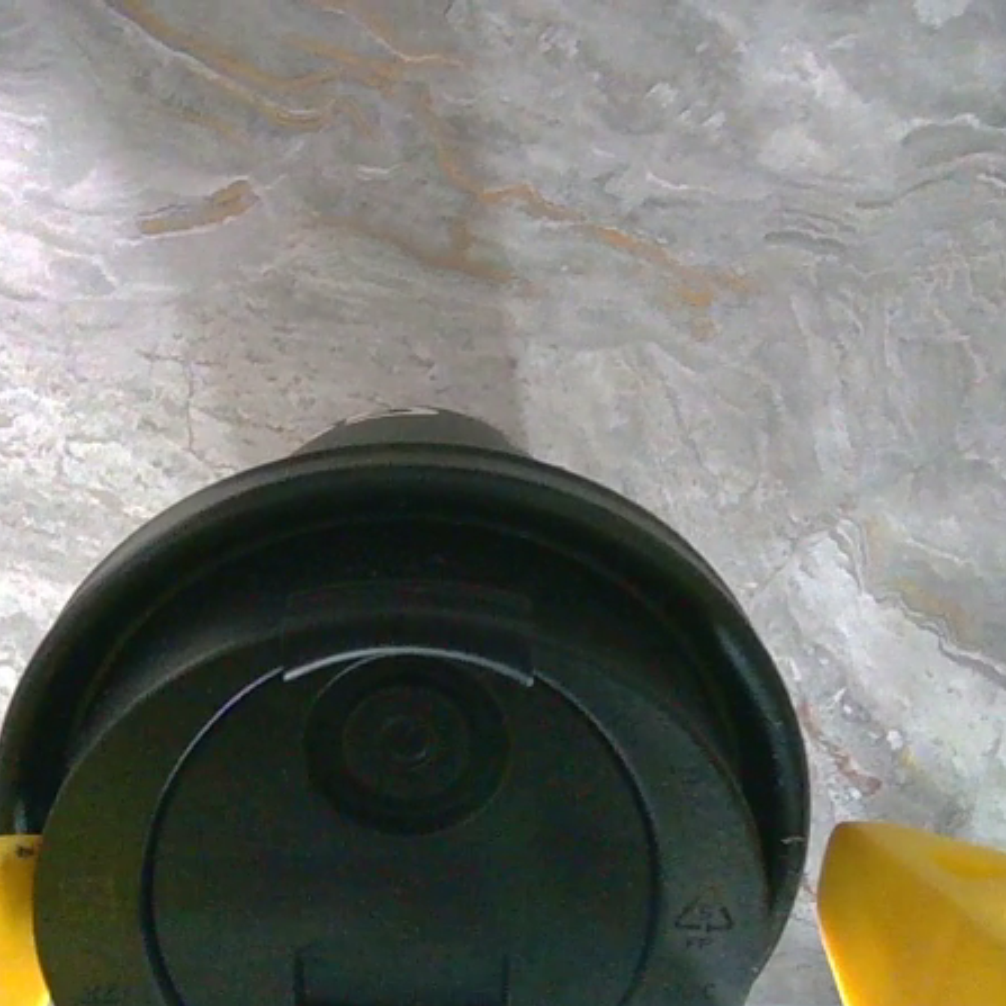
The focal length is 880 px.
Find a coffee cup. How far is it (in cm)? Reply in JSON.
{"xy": [408, 676], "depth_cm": 7.7}
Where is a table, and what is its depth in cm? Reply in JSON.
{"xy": [723, 226], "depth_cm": 17.9}
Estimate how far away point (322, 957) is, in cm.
8.4
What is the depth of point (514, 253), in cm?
18.0
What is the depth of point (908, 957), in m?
0.078
